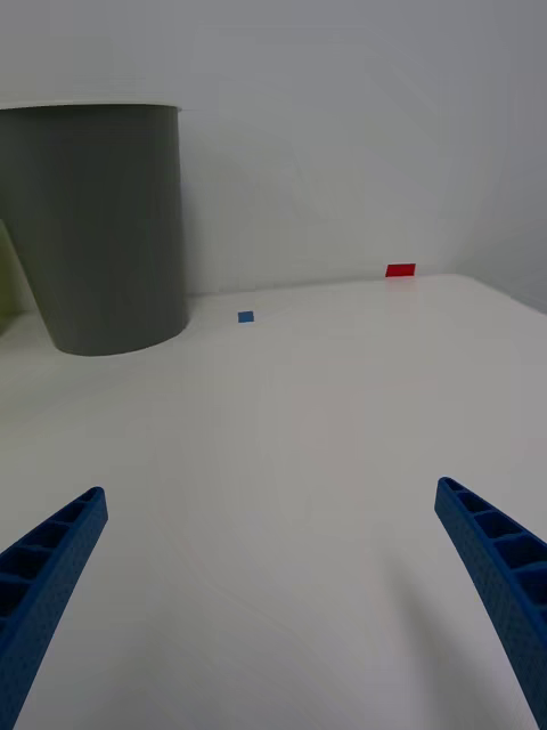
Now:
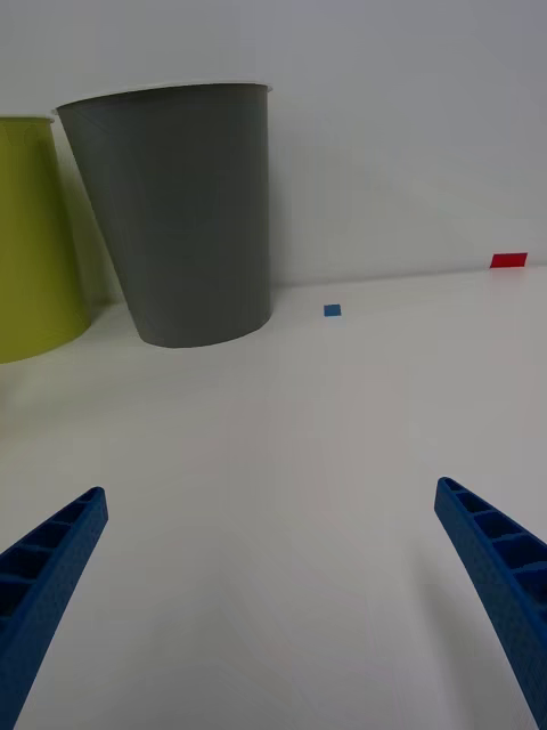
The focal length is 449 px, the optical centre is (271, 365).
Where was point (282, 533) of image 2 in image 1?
[207, 515]
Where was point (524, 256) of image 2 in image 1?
[413, 266]
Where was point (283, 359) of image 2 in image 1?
[201, 363]
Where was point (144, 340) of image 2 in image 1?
[60, 350]
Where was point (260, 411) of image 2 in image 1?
[181, 411]
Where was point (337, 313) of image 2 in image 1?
[251, 319]
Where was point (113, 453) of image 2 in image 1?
[37, 459]
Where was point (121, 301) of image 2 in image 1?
[33, 311]
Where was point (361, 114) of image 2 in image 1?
[266, 137]
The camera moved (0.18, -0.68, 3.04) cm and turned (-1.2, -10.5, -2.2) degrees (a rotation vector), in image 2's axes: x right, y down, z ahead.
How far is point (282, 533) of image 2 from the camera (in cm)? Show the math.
In image 1: (207, 515)
Lens distortion: small
Corrected for the turn = (207, 515) rotated by (1.2, 10.5, 2.2) degrees = (284, 502)
Shift in y = 502 - 533 = -31 px
Pixels from centre = 502 - 365 = 137 px
Depth = (focal length · move down - pixels from centre · move ahead) / shift = (449 · (-0.68) - 137 · 3.04) / (-31) = (-305.32 - 416.48) / (-31) = -721.8 / (-31) = 23.3 cm
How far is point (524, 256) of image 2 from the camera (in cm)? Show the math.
In image 1: (413, 266)
Lens distortion: small
Corrected for the turn = (413, 266) rotated by (1.2, 10.5, 2.2) degrees = (516, 255)
Shift in x = 516 - 524 = -8 px, too small to triangulate
Depth ≈ 58.8 cm
